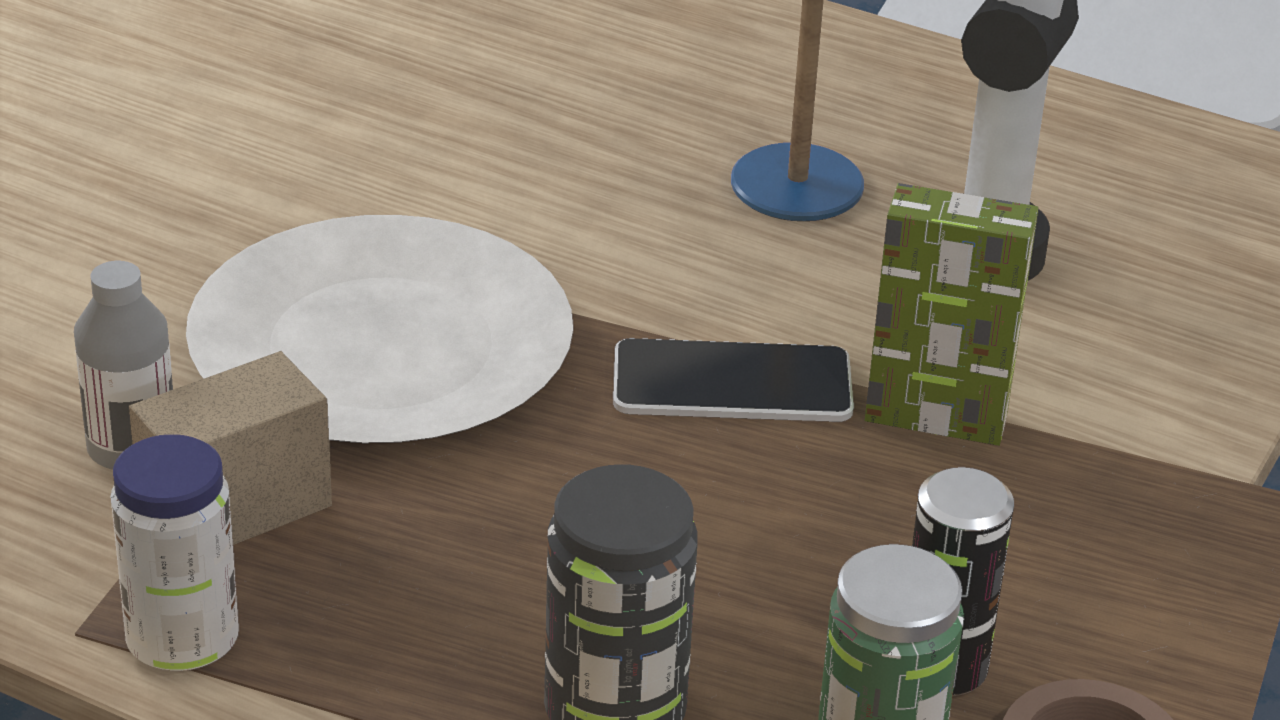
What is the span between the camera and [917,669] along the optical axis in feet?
4.719

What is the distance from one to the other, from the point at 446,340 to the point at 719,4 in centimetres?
51.7

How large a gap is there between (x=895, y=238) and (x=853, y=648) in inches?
13.11

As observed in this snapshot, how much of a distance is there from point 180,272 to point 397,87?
28.7 cm

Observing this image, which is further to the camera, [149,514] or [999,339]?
[999,339]

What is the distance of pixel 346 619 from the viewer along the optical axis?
1.598m

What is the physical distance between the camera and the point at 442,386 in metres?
1.775

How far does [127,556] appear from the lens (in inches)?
59.41

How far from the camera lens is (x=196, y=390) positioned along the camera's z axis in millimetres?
1629

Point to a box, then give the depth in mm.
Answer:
(949, 312), 1701 mm

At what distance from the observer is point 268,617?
1.597 meters

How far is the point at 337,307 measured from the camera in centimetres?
184.1

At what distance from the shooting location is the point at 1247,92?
275.5 cm

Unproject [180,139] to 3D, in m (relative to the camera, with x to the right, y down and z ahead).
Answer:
(-0.342, -0.164, 2.014)

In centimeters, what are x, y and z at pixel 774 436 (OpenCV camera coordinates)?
(8.7, 5.0, 175.2)

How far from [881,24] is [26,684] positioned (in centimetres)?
95.3

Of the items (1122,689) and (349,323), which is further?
(349,323)

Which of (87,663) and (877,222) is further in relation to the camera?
(877,222)
